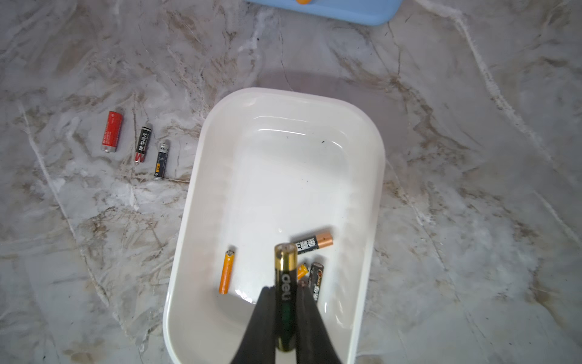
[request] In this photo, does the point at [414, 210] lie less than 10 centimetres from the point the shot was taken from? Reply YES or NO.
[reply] NO.
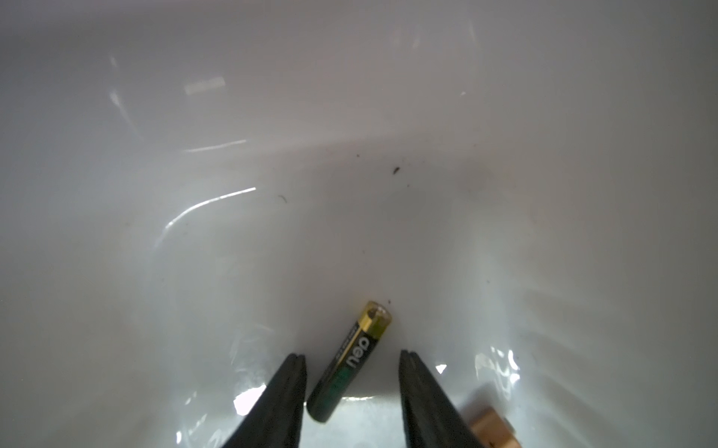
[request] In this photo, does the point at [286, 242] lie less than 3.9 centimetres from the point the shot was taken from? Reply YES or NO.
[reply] NO.
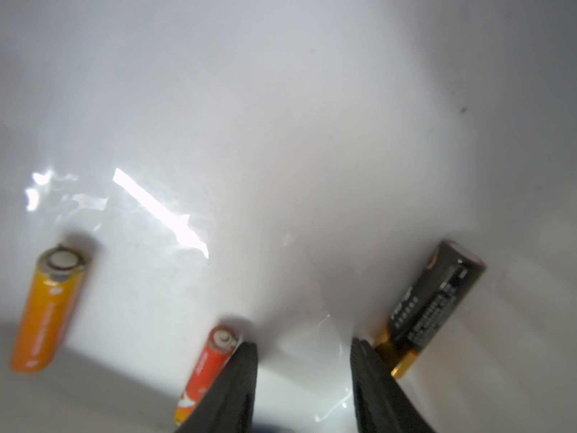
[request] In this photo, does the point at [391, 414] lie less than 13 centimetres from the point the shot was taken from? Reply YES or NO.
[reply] YES.
